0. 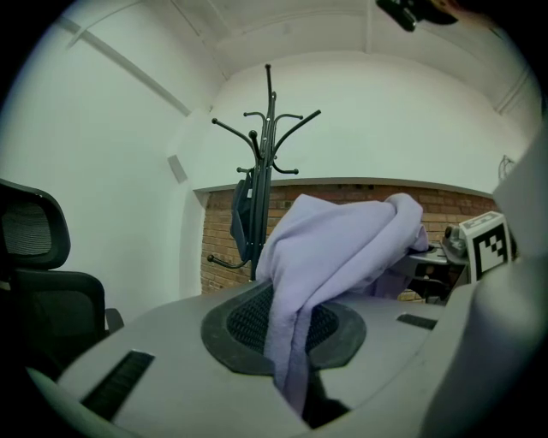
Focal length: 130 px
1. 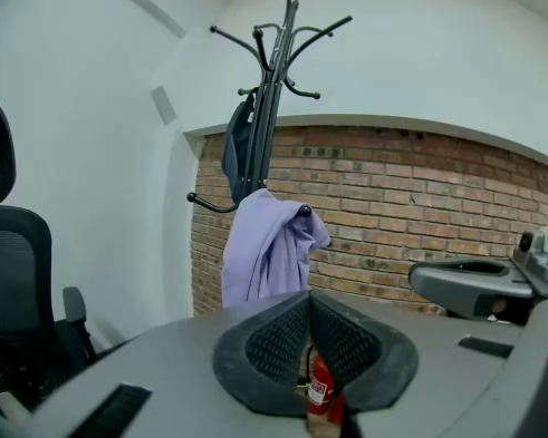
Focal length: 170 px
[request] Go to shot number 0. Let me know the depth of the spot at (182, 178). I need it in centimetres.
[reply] about 90 centimetres
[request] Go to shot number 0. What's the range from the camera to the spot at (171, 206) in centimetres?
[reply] about 87 centimetres
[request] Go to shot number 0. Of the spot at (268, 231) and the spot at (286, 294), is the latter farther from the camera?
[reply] no
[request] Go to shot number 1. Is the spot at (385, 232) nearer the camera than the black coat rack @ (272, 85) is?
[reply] no
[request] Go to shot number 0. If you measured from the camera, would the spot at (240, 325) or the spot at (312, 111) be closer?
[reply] the spot at (240, 325)
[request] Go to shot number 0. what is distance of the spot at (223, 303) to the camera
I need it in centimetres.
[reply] about 7 centimetres
